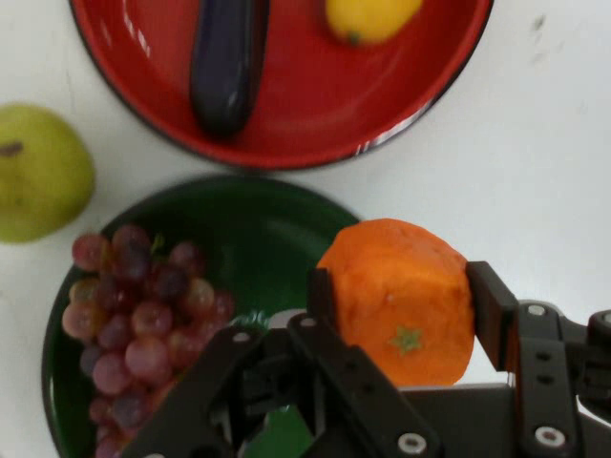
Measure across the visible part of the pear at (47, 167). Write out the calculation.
True size ≈ 6.9 cm
Edge pixels: (47, 110), (47, 234)
Size in the image = 234 − 110 = 124 px
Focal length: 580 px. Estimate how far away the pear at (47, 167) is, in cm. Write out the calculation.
Depth = focal length × true size ÷ size in the image = 580 × 6.9 ÷ 124 = 32.3 cm
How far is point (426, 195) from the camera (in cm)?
33.7
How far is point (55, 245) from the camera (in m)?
0.344
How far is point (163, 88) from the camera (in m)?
0.337
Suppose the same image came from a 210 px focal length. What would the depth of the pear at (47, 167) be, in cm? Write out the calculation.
Depth = focal length × true size ÷ size in the image = 210 × 6.9 ÷ 124 = 11.7 cm
